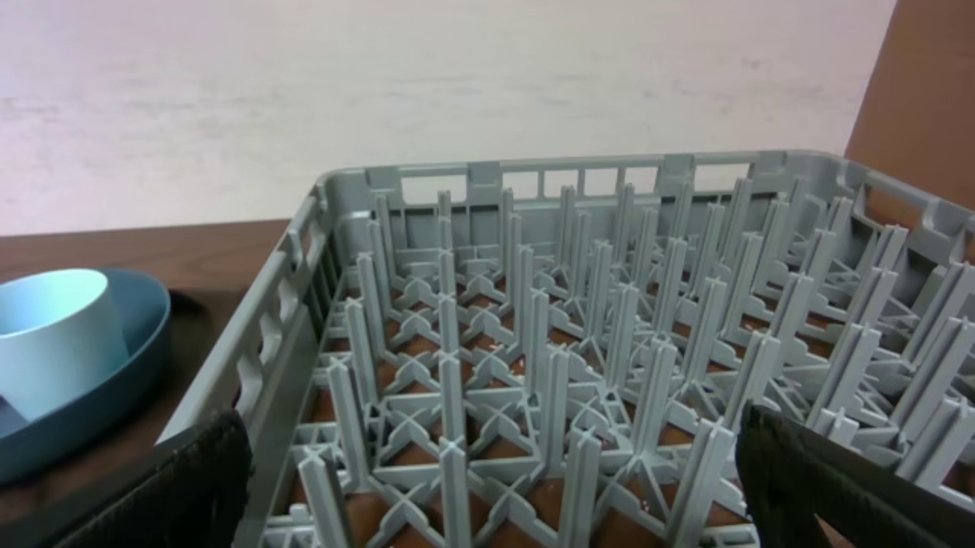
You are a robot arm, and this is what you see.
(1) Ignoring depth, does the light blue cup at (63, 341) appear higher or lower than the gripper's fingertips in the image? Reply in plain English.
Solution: The light blue cup at (63, 341) is higher in the image.
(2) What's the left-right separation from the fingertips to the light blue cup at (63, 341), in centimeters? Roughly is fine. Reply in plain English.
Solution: For the light blue cup at (63, 341): 24 centimetres to the left.
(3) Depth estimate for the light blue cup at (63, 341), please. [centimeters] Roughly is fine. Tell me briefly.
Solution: It's 27 centimetres away.
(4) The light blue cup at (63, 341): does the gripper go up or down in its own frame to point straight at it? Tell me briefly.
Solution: You'd move down.
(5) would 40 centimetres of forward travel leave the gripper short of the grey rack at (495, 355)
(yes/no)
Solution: No
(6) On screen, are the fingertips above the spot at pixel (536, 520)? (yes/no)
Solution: Yes.
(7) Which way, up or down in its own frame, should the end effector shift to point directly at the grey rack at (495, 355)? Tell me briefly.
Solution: It's down in the gripper's frame.
